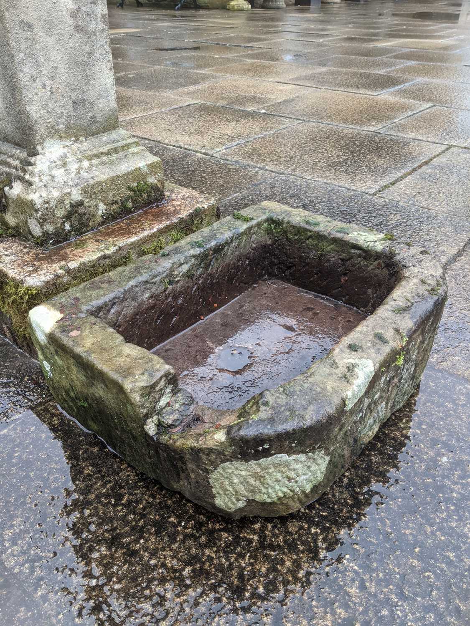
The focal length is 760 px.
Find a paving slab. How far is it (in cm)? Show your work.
Position in the image: (335, 154)
Endpoints: (220, 152), (438, 152)
Size in the image = 438 - 220 = 218 px
True size ≈ 71.9 cm
Distance = focal length * true size / size in the image = 760 * 71.9 / 218 = 250.7 cm
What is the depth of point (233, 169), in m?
2.37
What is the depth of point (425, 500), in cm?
124.6
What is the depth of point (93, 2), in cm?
157.5
